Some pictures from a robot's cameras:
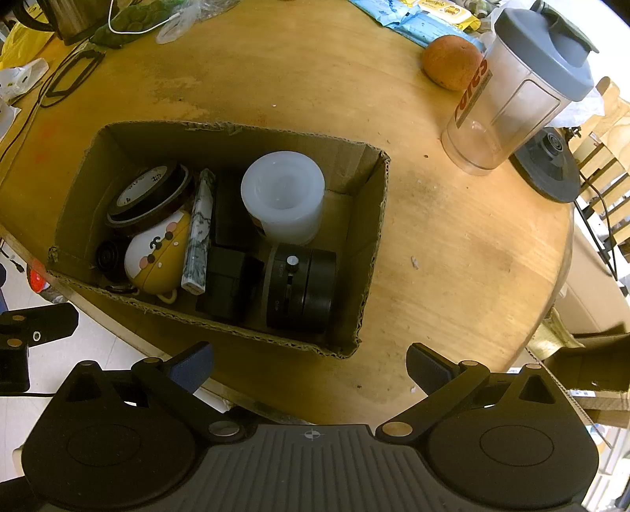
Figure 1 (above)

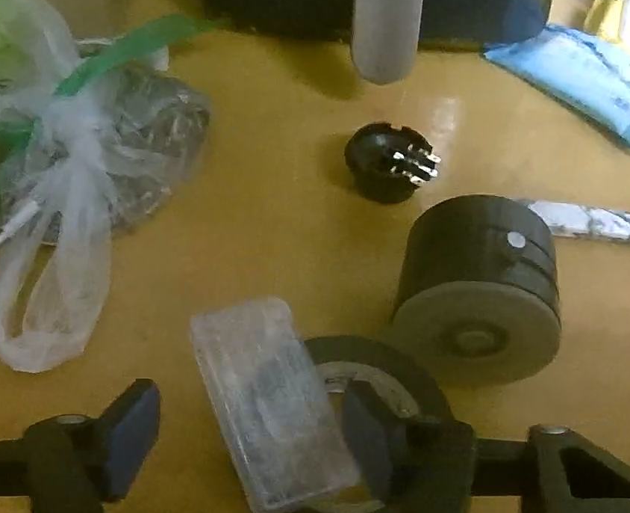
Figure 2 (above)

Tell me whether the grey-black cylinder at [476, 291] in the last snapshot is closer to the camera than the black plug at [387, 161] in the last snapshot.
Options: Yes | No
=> Yes
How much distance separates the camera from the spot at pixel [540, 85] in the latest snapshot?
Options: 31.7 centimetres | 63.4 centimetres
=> 31.7 centimetres
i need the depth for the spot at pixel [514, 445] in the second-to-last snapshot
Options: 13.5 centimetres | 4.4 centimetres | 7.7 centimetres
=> 4.4 centimetres
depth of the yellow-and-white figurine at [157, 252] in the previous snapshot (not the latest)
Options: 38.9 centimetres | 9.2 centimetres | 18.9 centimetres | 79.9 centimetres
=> 18.9 centimetres
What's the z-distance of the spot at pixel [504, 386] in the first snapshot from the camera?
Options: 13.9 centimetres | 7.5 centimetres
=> 7.5 centimetres
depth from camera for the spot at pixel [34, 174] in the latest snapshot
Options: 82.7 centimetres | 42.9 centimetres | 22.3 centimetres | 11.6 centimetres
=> 22.3 centimetres
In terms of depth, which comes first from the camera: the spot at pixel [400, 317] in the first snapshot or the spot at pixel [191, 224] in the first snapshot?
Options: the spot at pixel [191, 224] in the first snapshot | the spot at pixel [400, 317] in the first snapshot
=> the spot at pixel [191, 224] in the first snapshot
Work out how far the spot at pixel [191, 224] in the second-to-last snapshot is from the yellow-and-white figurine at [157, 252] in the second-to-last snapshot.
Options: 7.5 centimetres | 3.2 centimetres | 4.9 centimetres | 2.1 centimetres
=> 3.2 centimetres
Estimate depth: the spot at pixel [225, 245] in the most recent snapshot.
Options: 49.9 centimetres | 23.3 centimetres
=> 23.3 centimetres
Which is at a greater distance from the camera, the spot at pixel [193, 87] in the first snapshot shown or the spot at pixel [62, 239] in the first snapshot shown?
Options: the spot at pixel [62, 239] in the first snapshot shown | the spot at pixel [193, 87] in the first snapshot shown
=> the spot at pixel [193, 87] in the first snapshot shown
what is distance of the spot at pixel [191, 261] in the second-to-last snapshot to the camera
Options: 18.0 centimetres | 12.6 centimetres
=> 18.0 centimetres
